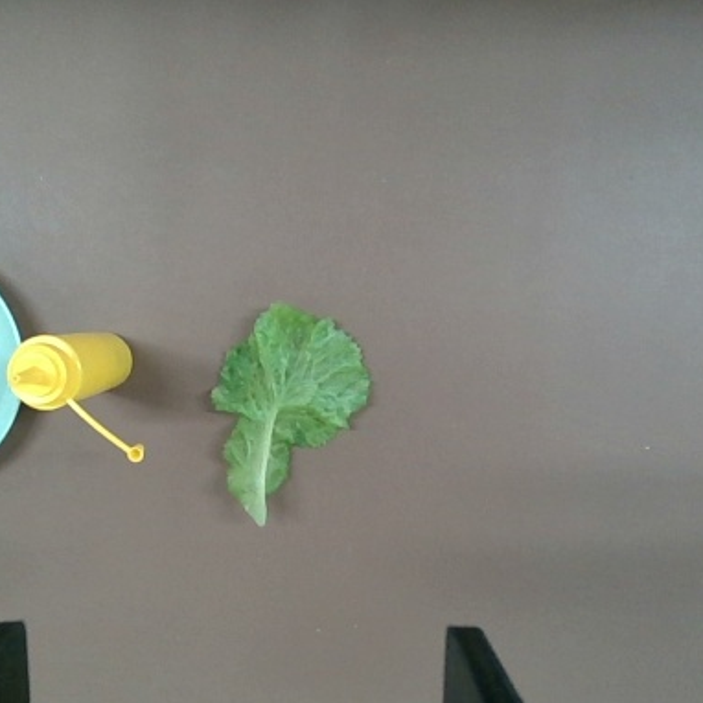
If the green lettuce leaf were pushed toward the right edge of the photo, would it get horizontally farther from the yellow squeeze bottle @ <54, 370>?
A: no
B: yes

B: yes

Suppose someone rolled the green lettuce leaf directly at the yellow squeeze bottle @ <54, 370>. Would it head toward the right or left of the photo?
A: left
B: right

A: left

